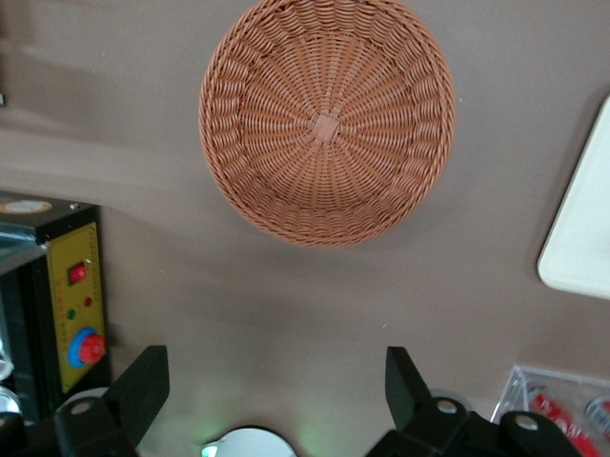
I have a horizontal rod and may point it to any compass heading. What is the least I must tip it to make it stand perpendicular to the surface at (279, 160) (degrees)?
85°
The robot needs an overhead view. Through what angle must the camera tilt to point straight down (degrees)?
19°
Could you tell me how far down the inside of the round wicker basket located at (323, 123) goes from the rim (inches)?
1.9 inches
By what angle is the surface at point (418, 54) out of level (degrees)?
51°
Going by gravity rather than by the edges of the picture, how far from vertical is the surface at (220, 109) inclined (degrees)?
28°
